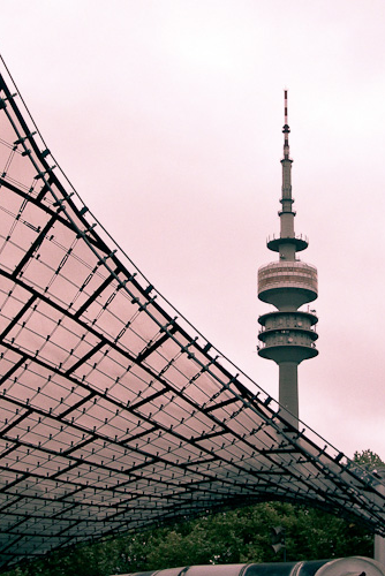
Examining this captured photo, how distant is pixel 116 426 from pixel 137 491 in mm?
10552

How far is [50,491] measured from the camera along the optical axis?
53.9 meters

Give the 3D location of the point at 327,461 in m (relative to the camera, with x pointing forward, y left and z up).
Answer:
(38.52, -5.78, -7.39)

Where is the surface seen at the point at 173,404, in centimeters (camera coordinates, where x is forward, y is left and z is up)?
(4097, 84, -525)

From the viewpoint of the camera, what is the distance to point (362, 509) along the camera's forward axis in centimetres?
4367

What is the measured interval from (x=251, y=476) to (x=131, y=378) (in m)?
10.0

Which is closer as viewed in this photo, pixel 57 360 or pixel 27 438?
pixel 57 360

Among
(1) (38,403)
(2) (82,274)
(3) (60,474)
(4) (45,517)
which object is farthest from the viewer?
(4) (45,517)

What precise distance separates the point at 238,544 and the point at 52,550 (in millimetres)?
17127

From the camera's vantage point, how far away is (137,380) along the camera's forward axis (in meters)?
40.3

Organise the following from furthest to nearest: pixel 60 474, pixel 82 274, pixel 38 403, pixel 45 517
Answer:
pixel 45 517
pixel 60 474
pixel 38 403
pixel 82 274

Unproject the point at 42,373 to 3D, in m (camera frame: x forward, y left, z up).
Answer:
(40.57, 6.61, -3.78)

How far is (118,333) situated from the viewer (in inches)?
1455

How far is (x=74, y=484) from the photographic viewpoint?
173ft

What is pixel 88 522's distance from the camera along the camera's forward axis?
205ft

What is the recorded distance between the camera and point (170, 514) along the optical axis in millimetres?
60385

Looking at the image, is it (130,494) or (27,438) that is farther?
(130,494)

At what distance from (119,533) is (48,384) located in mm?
28295

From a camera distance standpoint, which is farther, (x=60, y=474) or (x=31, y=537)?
(x=31, y=537)

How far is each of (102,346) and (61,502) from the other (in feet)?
71.8

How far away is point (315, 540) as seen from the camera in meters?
73.3

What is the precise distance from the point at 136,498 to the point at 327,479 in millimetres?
17891

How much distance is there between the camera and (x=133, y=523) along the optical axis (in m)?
63.1
